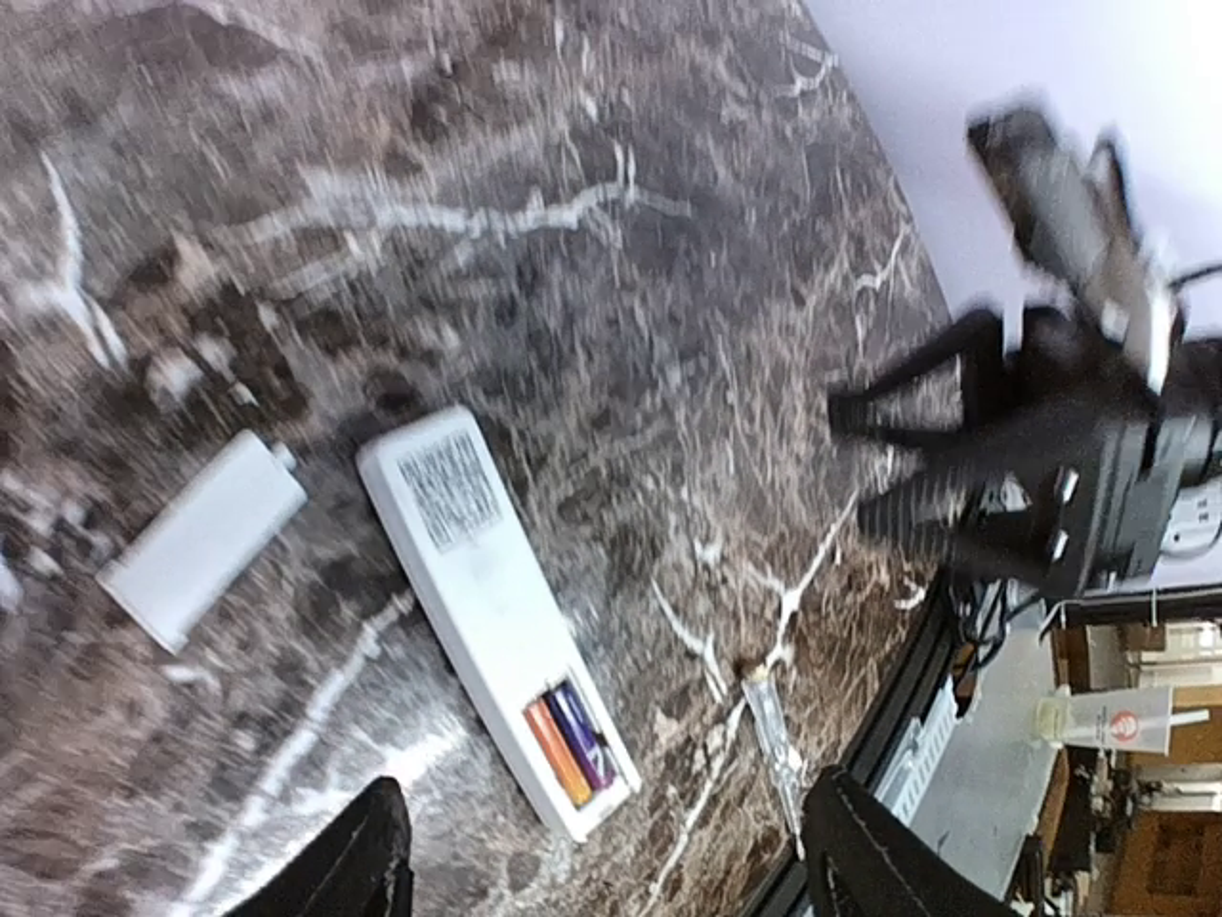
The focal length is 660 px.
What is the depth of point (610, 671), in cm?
24.3
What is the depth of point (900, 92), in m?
0.53
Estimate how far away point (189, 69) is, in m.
0.16
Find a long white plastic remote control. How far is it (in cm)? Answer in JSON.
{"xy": [430, 476], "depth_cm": 18.5}
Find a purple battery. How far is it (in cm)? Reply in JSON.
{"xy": [566, 707], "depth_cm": 20.5}
